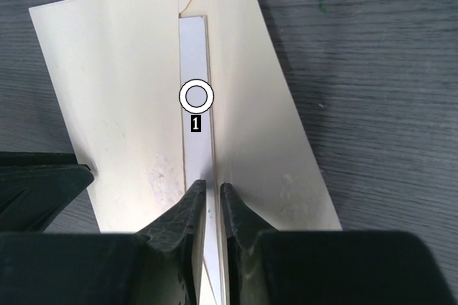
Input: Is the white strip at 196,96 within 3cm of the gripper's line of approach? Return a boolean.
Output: false
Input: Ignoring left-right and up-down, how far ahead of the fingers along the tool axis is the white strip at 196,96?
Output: roughly 2.5cm
